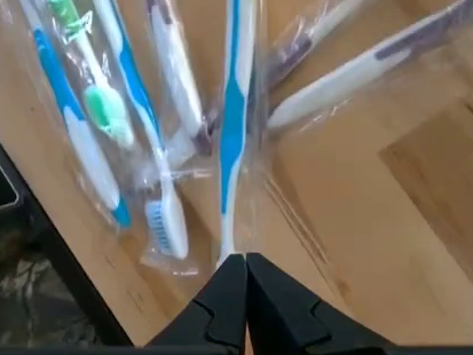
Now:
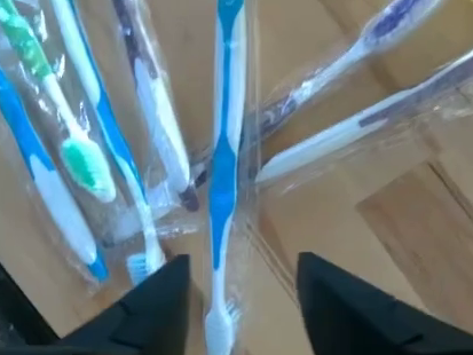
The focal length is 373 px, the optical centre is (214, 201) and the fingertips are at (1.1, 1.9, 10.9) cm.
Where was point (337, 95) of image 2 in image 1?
[354, 27]
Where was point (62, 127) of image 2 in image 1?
[87, 77]
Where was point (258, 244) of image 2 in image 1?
[274, 195]
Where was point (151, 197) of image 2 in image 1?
[167, 143]
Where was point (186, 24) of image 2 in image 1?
out of view
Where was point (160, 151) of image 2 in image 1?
[173, 96]
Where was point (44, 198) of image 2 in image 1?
[75, 147]
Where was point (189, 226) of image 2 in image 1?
[202, 170]
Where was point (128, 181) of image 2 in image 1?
[146, 127]
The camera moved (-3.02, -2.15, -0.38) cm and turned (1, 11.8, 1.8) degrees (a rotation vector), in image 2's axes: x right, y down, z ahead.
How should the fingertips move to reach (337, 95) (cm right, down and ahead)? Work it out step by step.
Same point in image 1: (354, 27)
Lens distortion: small
With the camera's turn undone = (354, 27) rotated by (-1, -11.8, -1.8) degrees = (266, 41)
Disparity in x = 266 - 337 = -71 px
Pixels from centre = 266 - 214 = 52 px
Depth = (focal length · move right - pixels from centre · move ahead) / disparity = (373 · (-3.02) - 52 · (-0.38)) / (-71) = (-1126.46 - (-19.76)) / (-71) = -1106.7 / (-71) = 15.6 cm
Right of the camera = (x - centre x) · depth / focal length = (337 - 214) · 15.6 / 373 = 5.1 cm
Down from the camera = (y - centre y) · depth / focal length = (95 - 201) · 15.6 / 373 = -4.4 cm
From the fingertips = (right, down, depth) - fingertips = (5.1, -4.4, 15.6) - (1.1, 1.9, 10.9) = (4.0, -6.3, 4.7) cm
Would the fingertips close on that exact spot? no
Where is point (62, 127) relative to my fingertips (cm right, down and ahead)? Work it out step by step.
Same point in image 1: (87, 77)
Lens distortion: small
With the camera's turn undone = (87, 77) rotated by (-1, -11.8, -1.8) degrees = (-10, 78)
Disparity in x = -10 - 62 = -72 px
Pixels from centre = -10 - 214 = -224 px
Depth = (focal length · move right - pixels from centre · move ahead) / disparity = (373 · (-3.02) - (-224) · (-0.38)) / (-72) = (-1126.46 - 85.12) / (-72) = -1211.58 / (-72) = 16.8 cm
Right of the camera = (x - centre x) · depth / focal length = (62 - 214) · 16.8 / 373 = -6.8 cm
Down from the camera = (y - centre y) · depth / focal length = (127 - 201) · 16.8 / 373 = -3.3 cm
From the fingertips = (right, down, depth) - fingertips = (-6.8, -3.3, 16.8) - (1.1, 1.9, 10.9) = (-7.9, -5.2, 5.9) cm
Would the fingertips close on that exact spot? no
